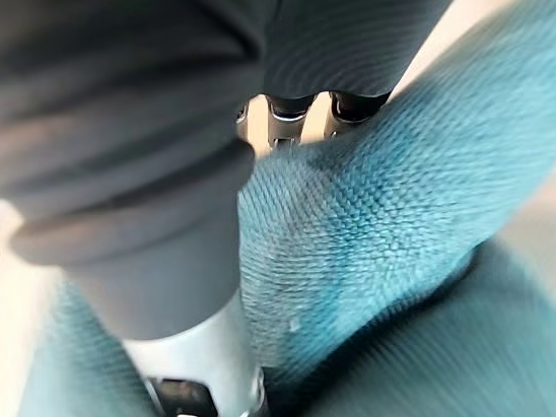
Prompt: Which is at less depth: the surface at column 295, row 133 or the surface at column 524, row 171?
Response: The surface at column 524, row 171.

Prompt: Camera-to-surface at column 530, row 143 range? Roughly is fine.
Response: 9 cm.

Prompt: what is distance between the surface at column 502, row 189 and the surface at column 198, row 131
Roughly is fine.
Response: 9 cm.

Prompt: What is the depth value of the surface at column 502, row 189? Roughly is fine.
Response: 9 cm.

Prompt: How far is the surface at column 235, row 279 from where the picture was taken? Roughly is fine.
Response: 7 cm.

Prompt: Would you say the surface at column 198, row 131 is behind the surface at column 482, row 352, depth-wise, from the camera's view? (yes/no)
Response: No.

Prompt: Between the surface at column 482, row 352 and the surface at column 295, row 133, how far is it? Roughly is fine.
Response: 10 cm.

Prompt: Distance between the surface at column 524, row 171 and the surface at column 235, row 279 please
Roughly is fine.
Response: 9 cm.

